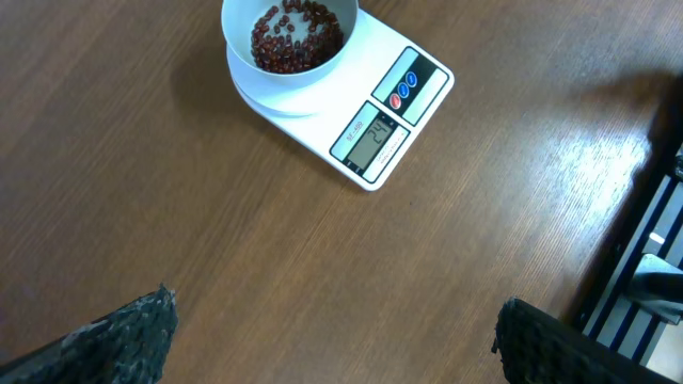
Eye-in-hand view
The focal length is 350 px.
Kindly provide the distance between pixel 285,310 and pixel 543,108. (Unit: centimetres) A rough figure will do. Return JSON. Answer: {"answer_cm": 34}
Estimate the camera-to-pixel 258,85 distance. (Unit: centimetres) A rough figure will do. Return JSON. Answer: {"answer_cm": 34}
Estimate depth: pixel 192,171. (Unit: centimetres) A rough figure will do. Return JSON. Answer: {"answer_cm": 37}
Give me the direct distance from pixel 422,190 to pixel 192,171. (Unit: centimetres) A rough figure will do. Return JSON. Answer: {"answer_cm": 24}
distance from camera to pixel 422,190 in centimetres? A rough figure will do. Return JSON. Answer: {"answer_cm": 36}
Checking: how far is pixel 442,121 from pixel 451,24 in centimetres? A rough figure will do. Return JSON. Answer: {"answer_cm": 12}
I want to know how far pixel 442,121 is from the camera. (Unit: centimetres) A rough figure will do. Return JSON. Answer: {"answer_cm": 37}
